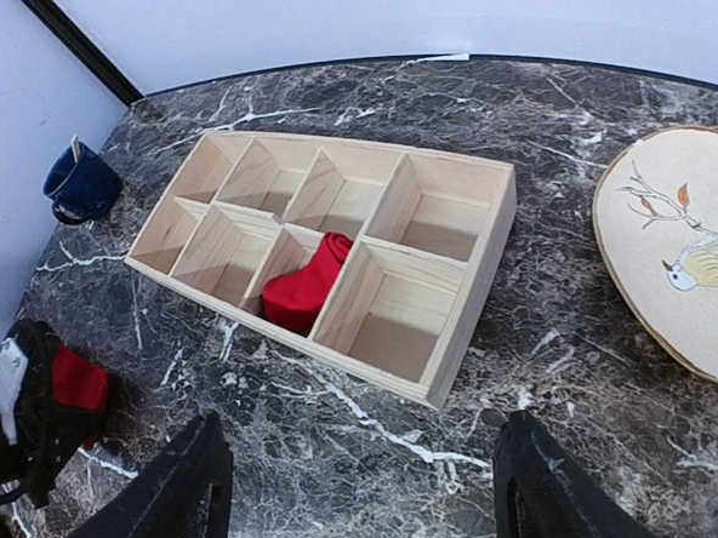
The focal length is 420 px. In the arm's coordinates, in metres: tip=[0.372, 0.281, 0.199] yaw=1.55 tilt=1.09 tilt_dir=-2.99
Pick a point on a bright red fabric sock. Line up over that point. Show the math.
Bright red fabric sock: at (292, 297)
Where the gripper would land: (455, 466)
Error right in the picture ~ -0.101 m
Error up in the picture ~ 0.116 m
Picture right, in the arm's axes = (cos(yaw), sin(yaw)) = (cos(1.55), sin(1.55)) = (0.021, 1.000)
Picture up, in the arm's axes = (-sin(yaw), cos(yaw)) = (-1.000, 0.021)
Move = error right * picture right + error up * picture up = -0.101 * (0.021, 1.000) + 0.116 * (-1.000, 0.021) = (-0.118, -0.099) m
New position = tip + move = (0.372, 0.281) + (-0.118, -0.099) = (0.254, 0.182) m
Length of the move = sqrt((-0.118)**2 + (-0.099)**2) = 0.154 m
Already lined up (within 0.02 m)? 0.154 >= 0.02, so no
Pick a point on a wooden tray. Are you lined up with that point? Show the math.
Wooden tray: at (241, 217)
Where the gripper would land: (455, 466)
Error right in the picture ~ -0.154 m
Error up in the picture ~ 0.194 m
Picture right, in the arm's axes = (cos(yaw), sin(yaw)) = (cos(1.55), sin(1.55)) = (0.021, 1.000)
Picture up, in the arm's axes = (-sin(yaw), cos(yaw)) = (-1.000, 0.021)
Move = error right * picture right + error up * picture up = -0.154 * (0.021, 1.000) + 0.194 * (-1.000, 0.021) = (-0.197, -0.150) m
New position = tip + move = (0.372, 0.281) + (-0.197, -0.150) = (0.175, 0.131) m
Length of the move = sqrt((-0.197)**2 + (-0.150)**2) = 0.248 m
Lined up (within 0.02 m)? 0.248 >= 0.02, so no
